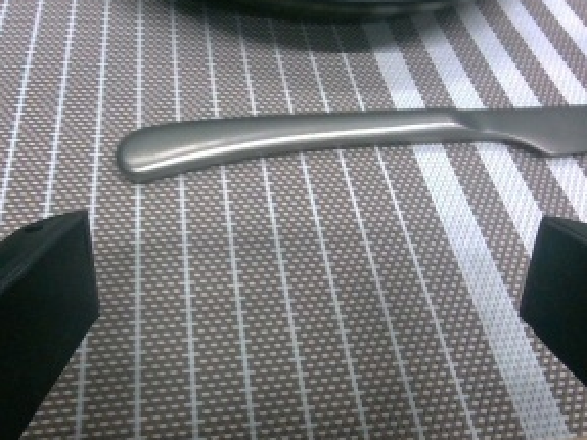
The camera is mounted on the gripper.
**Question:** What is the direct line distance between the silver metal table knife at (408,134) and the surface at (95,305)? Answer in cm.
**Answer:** A straight line from the silver metal table knife at (408,134) to the surface at (95,305) would be 11.2 cm long.

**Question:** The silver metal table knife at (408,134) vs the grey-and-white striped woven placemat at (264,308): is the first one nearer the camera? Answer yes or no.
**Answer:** No

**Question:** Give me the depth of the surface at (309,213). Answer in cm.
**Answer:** The surface at (309,213) is at a depth of 13.2 cm.

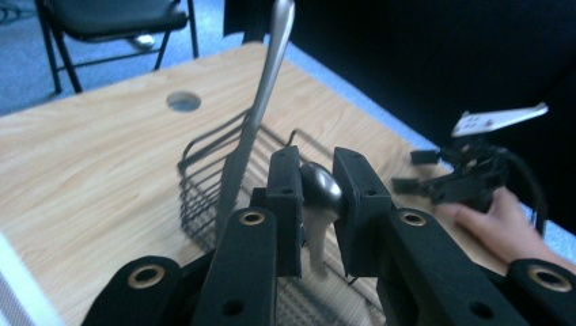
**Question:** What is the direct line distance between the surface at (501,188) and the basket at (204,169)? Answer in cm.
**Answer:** A straight line from the surface at (501,188) to the basket at (204,169) would be 37.8 cm long.

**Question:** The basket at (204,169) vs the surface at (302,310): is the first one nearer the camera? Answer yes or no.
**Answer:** No

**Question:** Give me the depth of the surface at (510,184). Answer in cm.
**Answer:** The surface at (510,184) is at a depth of 110.6 cm.

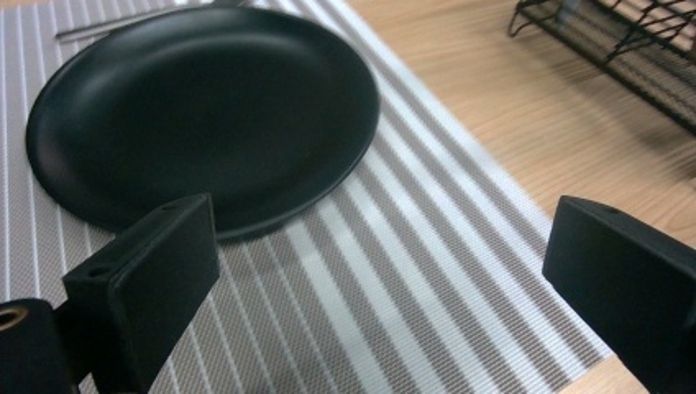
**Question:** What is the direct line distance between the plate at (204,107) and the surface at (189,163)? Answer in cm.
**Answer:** A straight line from the plate at (204,107) to the surface at (189,163) would be 5.0 cm long.

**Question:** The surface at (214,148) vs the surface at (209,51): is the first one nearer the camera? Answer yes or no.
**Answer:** Yes

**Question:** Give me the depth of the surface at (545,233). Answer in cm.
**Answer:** The surface at (545,233) is at a depth of 21.7 cm.

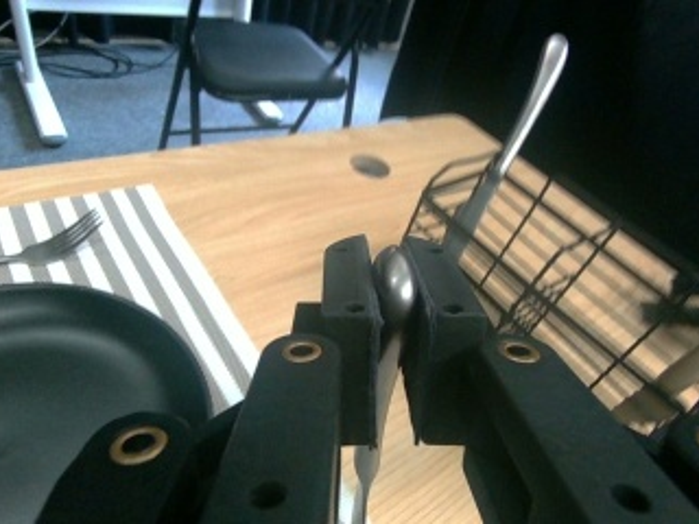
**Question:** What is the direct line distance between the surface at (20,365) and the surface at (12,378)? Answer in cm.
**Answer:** A straight line from the surface at (20,365) to the surface at (12,378) would be 0.9 cm long.

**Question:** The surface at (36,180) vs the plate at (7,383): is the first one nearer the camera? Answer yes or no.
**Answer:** No

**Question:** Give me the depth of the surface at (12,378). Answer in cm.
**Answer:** The surface at (12,378) is at a depth of 27.3 cm.

